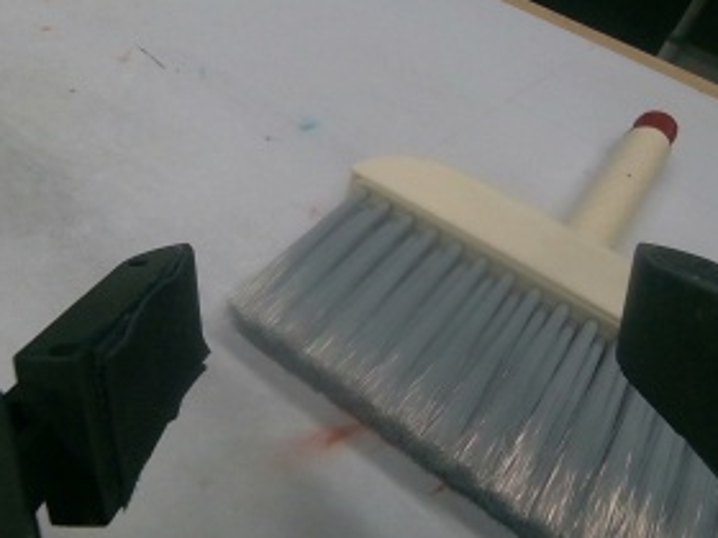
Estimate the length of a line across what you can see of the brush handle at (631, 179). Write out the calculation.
Physical size ≈ 1.9 cm
Edge pixels: (608, 164), (646, 190)
Apparent size = √((646 - 608)² + (190 - 164)²) = 46 px
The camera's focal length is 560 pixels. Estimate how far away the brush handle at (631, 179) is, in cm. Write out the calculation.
Distance = focal length × physical size / apparent size = 560 × 1.9 / 46 = 23.1 cm
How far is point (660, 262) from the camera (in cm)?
8.6
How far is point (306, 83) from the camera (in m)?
0.279
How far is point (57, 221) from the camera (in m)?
0.181
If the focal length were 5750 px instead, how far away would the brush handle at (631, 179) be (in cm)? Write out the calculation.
Distance = focal length × physical size / apparent size = 5750 × 1.9 / 46 = 237.5 cm
